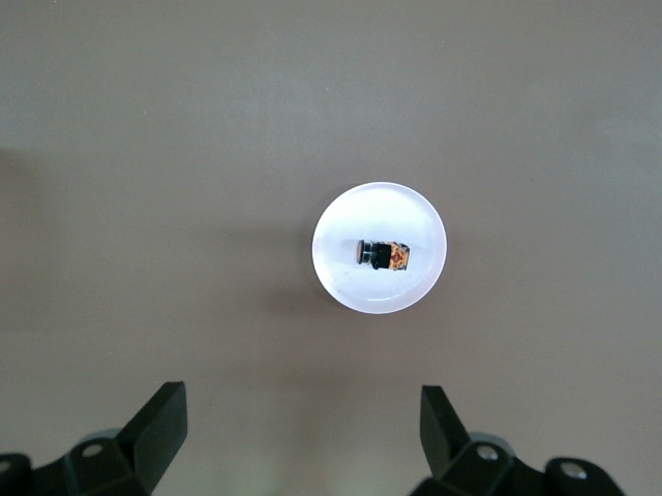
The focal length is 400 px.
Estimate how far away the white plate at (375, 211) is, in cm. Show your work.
True size ≈ 18.7 cm
Edges: (332, 295), (427, 200)
Size in pixels = √((427 - 332)² + (295 - 200)²) = 134 px
Depth = focal length · true size / size in pixels = 400 · 18.7 / 134 = 55.8 cm
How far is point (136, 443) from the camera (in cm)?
11.3
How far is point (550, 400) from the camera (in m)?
0.629
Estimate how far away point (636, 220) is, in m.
0.573
